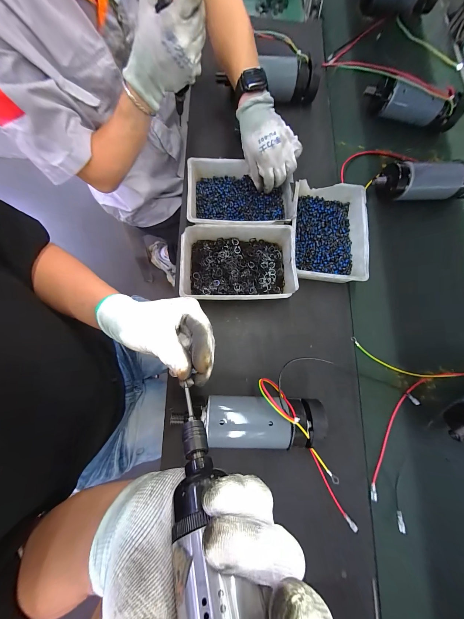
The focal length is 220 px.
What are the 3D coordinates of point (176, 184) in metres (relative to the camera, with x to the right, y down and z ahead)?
(-0.158, -0.351, 0.644)

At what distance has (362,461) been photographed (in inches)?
14.72

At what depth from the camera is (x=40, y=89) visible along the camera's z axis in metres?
0.34

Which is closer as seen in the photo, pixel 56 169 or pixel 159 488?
pixel 159 488

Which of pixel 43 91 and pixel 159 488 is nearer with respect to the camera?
pixel 159 488

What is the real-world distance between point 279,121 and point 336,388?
1.566ft

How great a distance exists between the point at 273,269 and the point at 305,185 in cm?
18.8

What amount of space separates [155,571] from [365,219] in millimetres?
543

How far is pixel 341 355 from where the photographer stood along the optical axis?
41.2cm

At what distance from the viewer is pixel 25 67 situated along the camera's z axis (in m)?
0.32

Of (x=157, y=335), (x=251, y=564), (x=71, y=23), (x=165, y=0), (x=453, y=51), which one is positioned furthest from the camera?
(x=453, y=51)

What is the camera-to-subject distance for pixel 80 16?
1.117 ft

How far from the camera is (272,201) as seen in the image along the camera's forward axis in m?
0.47

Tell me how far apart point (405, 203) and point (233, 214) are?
404 mm

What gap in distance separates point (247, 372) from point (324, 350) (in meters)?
0.15

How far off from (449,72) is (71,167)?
1090mm

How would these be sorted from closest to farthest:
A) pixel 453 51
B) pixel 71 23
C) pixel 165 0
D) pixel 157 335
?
pixel 157 335
pixel 165 0
pixel 71 23
pixel 453 51

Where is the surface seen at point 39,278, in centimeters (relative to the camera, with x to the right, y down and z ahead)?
(-26.0, -4.0, 30.1)

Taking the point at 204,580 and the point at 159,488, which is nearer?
the point at 204,580

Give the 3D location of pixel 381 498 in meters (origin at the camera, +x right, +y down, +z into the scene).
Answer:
(0.255, 0.326, 0.371)

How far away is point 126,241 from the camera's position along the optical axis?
1000mm

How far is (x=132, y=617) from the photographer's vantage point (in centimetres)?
9.5

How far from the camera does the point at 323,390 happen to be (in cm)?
40.4
